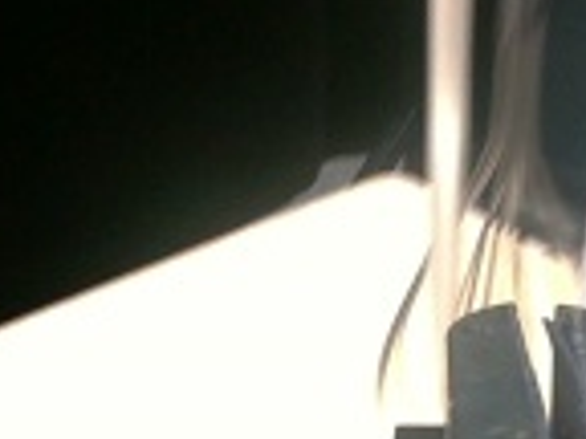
the point at (331, 58) depth from viewpoint = 167 centimetres.
the point at (238, 79) distance from the point at (331, 58) = 20 centimetres.
relative depth the point at (172, 152) wrt the point at (286, 315) = 98 centimetres.
viewer distance to the point at (250, 217) = 170 centimetres.
depth at the point at (238, 79) = 157 centimetres.
